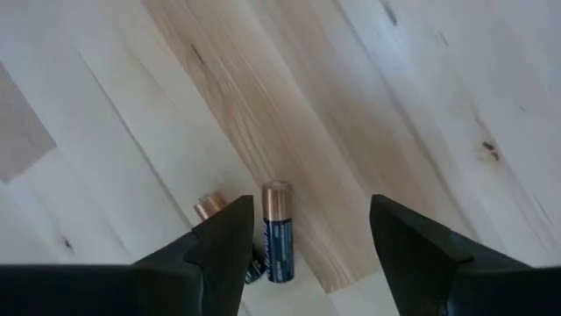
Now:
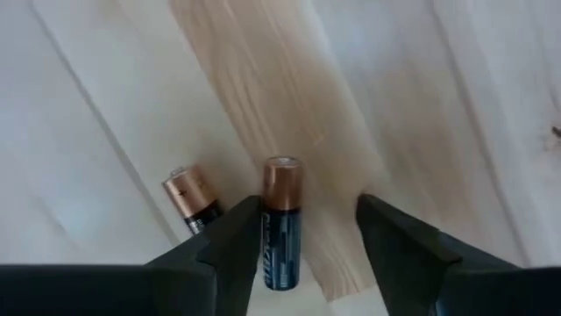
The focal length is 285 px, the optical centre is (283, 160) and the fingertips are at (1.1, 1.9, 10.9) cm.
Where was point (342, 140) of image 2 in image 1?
[321, 165]
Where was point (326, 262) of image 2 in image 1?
[321, 260]
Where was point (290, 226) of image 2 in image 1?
[283, 232]
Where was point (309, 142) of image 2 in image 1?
[297, 168]
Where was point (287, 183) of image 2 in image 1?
[280, 201]
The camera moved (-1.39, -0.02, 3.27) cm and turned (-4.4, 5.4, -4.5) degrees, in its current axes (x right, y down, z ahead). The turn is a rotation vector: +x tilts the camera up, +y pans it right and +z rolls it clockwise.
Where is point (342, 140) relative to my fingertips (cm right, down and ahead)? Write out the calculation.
In image 1: (321, 165)
Lens distortion: small
Corrected for the turn = (321, 165) rotated by (4.4, -5.4, 4.5) degrees = (294, 145)
Parallax in x = 294 − 342 = -48 px
Pixels from centre = 294 − 283 = 11 px
Depth = (focal length × move right − pixels from centre × move ahead) ÷ parallax = (285 × (-1.39) − 11 × 3.27) ÷ (-48) = (-396.15 − 35.97) ÷ (-48) = -432.12 ÷ (-48) = 9.0 cm
Right of the camera = (x − centre x) × depth ÷ focal length = (342 − 283) × 9.0 ÷ 285 = 1.9 cm
Down from the camera = (y − centre y) × depth ÷ focal length = (140 − 160) × 9.0 ÷ 285 = -0.6 cm
From the fingertips = (right, down, depth) − fingertips = (1.9, -0.6, 9.0) − (1.1, 1.9, 10.9) = (0.8, -2.5, -1.9) cm
Between the fingers? no
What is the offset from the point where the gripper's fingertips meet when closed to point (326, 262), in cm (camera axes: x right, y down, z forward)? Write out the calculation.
In image 1: (321, 260)
Lens distortion: small
Corrected for the turn = (321, 260) rotated by (4.4, -5.4, 4.5) degrees = (287, 237)
Parallax in x = 287 − 326 = -39 px
Pixels from centre = 287 − 283 = 4 px
Depth = (focal length × move right − pixels from centre × move ahead) ÷ parallax = (285 × (-1.39) − 4 × 3.27) ÷ (-39) = (-396.15 − 13.08) ÷ (-39) = -409.23 ÷ (-39) = 10.5 cm
Right of the camera = (x − centre x) × depth ÷ focal length = (326 − 283) × 10.5 ÷ 285 = 1.6 cm
Down from the camera = (y − centre y) × depth ÷ focal length = (262 − 160) × 10.5 ÷ 285 = 3.8 cm
From the fingertips = (right, down, depth) − fingertips = (1.6, 3.8, 10.5) − (1.1, 1.9, 10.9) = (0.5, 1.9, -0.4) cm
Between the fingers? maybe
